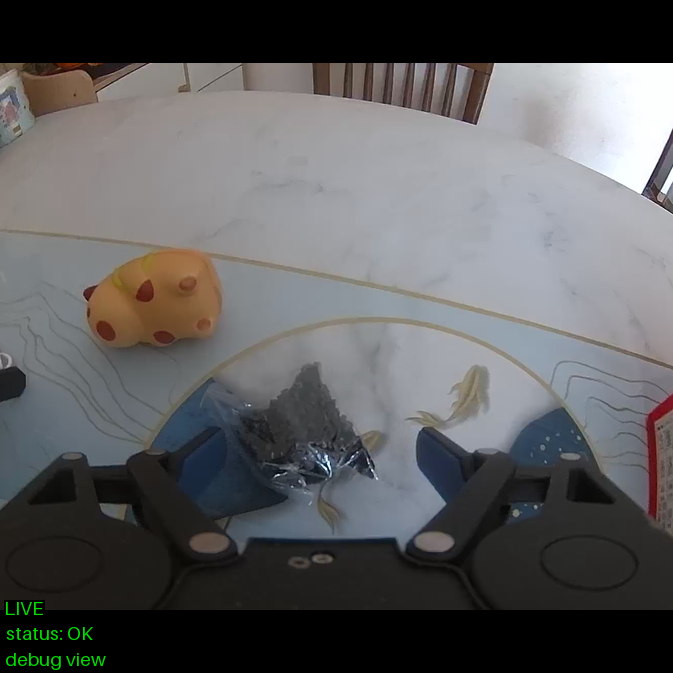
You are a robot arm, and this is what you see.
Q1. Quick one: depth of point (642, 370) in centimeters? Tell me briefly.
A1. It's 20.0 centimeters away.

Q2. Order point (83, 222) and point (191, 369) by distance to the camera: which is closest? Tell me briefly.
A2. Point (191, 369) is closer.

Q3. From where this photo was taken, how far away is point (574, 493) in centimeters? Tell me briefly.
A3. About 7.1 centimeters from the camera.

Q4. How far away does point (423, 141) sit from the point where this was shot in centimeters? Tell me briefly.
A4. Around 34.2 centimeters.

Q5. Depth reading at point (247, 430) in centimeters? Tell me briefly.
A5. About 15.5 centimeters.

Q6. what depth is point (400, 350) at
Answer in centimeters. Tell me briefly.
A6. Roughly 20.1 centimeters.

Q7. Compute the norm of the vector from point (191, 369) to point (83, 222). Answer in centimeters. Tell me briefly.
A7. I get 19.3 centimeters.

